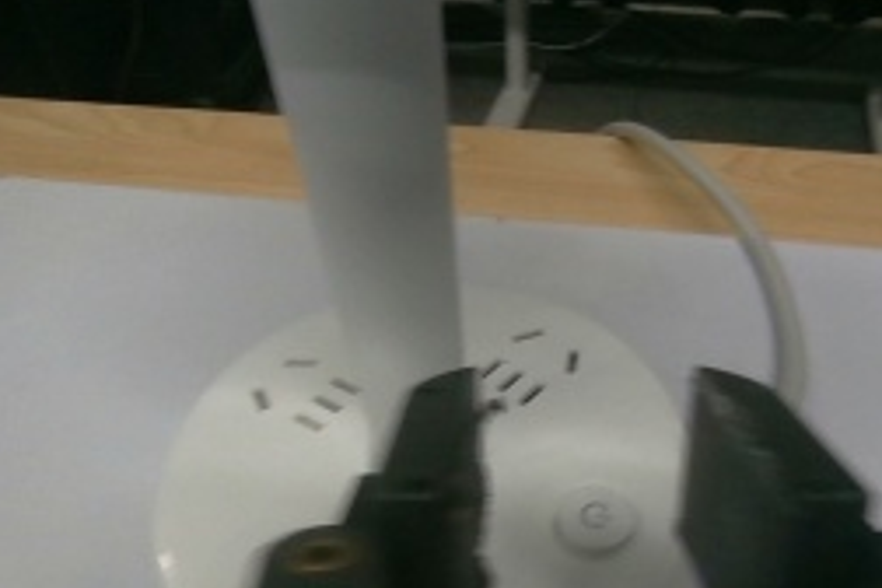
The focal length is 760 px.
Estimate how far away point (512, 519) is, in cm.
15.5
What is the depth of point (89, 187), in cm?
29.4
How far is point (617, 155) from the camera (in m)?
0.343
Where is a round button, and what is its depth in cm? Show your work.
Position in the image: (596, 512)
Edge pixels: (558, 519), (638, 519)
Apparent span = 638 − 558 = 80 px
Physical span ≈ 1.6 cm
Distance = focal length × physical span / apparent span = 760 × 1.6 / 80 = 15.2 cm
